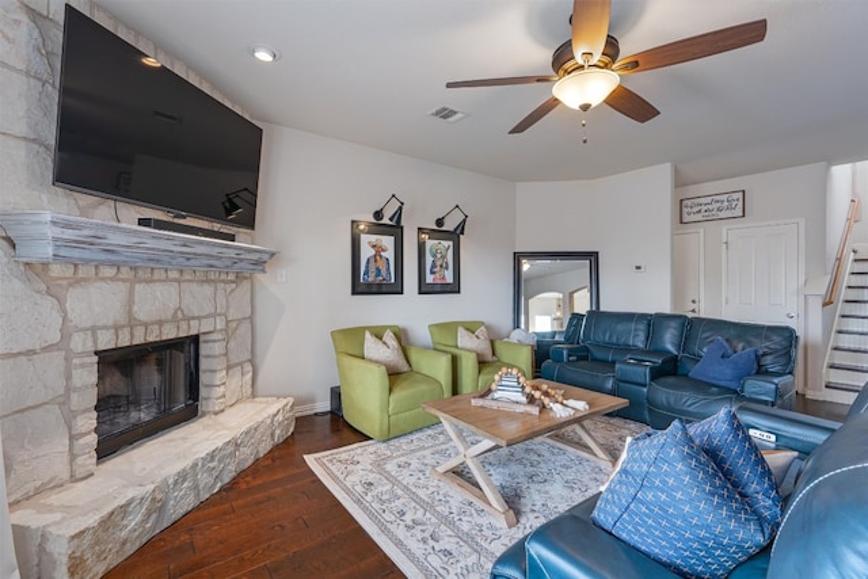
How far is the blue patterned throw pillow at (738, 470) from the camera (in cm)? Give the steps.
Edge pixels: (692, 422), (775, 533)
True size ≈ 38.1 cm
Apparent size = sqrt((775 - 692)^2 + (533 - 422)^2) = 139 px
Focal length ≈ 390 px
Distance from the camera = focal length * true size / apparent size = 390 * 38.1 / 139 = 106.9 cm
